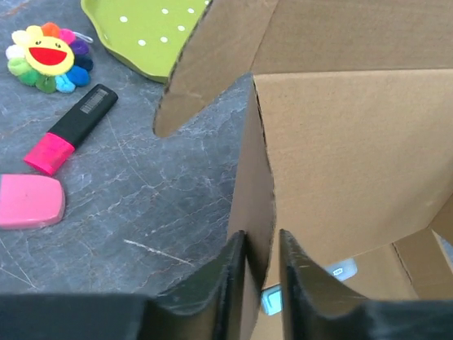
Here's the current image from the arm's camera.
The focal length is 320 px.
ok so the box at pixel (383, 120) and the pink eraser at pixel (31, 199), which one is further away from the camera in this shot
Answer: The pink eraser.
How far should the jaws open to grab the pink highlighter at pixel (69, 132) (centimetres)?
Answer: About 2.8 cm.
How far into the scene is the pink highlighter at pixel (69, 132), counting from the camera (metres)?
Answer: About 0.290 m.
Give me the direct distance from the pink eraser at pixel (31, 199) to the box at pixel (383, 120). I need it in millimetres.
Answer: About 271 mm.
